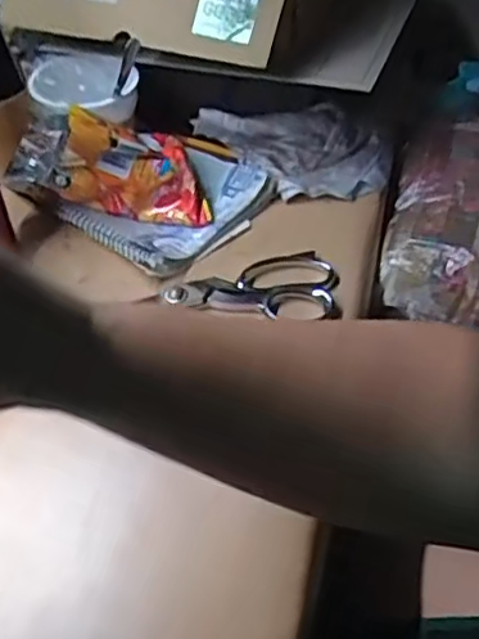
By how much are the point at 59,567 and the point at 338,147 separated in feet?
1.448

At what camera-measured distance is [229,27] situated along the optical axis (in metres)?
0.605

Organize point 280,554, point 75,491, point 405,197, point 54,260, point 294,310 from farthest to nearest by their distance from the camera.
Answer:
1. point 405,197
2. point 54,260
3. point 294,310
4. point 75,491
5. point 280,554

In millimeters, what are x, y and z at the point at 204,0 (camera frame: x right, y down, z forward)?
(-28, -250, 600)

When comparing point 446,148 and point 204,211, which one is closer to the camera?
point 204,211

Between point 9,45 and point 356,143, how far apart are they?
33.5 cm

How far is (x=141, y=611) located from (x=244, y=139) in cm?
42.3

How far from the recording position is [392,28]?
657 mm

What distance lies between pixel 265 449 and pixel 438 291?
351 mm

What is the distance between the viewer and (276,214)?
2.135ft

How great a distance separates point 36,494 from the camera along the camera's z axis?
1.451ft

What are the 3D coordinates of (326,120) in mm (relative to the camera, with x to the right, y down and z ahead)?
(78, -179, 682)

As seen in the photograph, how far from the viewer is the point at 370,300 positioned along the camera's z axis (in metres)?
0.602

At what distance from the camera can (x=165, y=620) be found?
16.08 inches

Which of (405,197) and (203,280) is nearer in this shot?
(203,280)

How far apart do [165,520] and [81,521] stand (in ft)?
0.162

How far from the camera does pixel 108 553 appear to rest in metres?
0.430

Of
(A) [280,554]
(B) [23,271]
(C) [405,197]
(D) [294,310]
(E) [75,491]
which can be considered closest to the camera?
(B) [23,271]

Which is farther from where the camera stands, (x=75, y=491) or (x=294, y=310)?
(x=294, y=310)

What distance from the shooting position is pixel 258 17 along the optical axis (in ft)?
1.957

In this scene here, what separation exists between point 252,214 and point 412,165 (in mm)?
170

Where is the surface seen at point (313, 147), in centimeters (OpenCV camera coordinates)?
(6.7, -15.4, 68.1)

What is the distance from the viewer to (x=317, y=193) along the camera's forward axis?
0.654m
